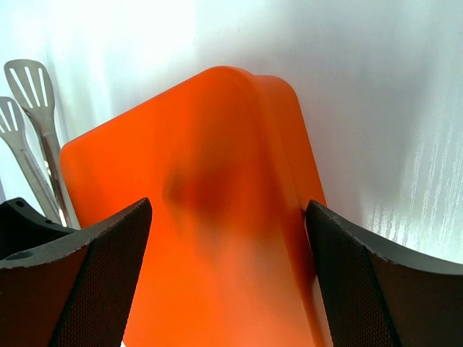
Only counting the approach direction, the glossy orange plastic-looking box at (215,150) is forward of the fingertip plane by 1.2 cm.
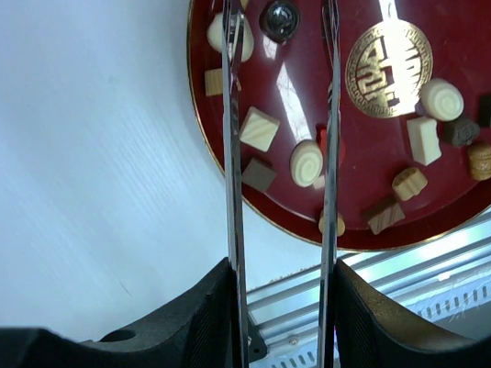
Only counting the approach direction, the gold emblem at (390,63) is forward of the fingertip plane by 18.8 cm.
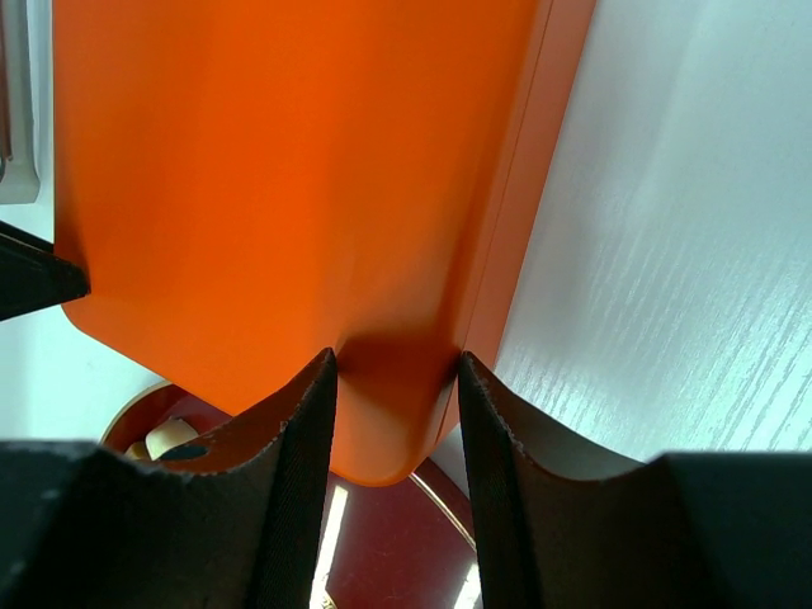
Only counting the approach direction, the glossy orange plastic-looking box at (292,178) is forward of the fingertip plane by 3.8 cm.
